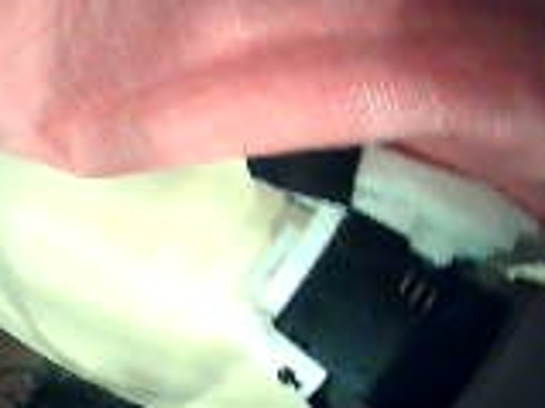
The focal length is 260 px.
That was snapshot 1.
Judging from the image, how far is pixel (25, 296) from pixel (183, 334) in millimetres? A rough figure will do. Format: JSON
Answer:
{"estimate_mm": 141}
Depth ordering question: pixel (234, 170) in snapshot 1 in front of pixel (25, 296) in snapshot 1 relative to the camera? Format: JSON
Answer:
{"estimate": true}
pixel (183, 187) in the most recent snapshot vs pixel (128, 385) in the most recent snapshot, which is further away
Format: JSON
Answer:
{"estimate": "pixel (128, 385) in the most recent snapshot"}
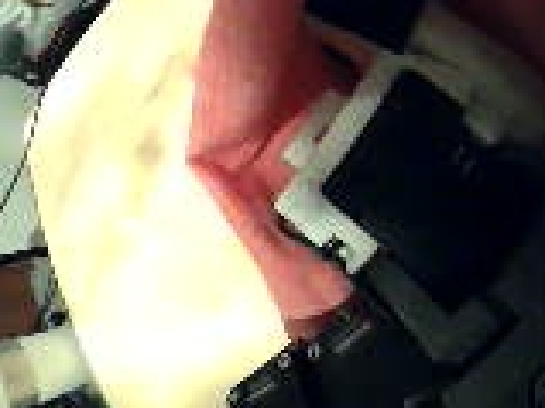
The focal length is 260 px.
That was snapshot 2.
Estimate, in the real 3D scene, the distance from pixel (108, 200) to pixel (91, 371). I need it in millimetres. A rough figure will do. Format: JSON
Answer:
{"estimate_mm": 251}
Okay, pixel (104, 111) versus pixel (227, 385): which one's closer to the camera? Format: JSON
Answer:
{"estimate": "pixel (227, 385)"}
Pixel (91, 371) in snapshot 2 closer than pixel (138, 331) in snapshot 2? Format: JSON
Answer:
{"estimate": false}
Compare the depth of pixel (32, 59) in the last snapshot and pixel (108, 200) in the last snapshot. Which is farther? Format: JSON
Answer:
{"estimate": "pixel (32, 59) in the last snapshot"}
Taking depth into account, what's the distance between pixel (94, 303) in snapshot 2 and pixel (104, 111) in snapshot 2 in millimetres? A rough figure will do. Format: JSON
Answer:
{"estimate_mm": 233}
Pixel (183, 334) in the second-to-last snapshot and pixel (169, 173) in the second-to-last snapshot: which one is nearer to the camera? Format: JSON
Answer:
{"estimate": "pixel (169, 173) in the second-to-last snapshot"}
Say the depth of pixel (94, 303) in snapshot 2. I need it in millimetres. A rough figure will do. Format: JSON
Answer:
{"estimate_mm": 241}
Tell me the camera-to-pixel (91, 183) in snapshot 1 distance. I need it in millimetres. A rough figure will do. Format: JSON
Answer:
{"estimate_mm": 75}
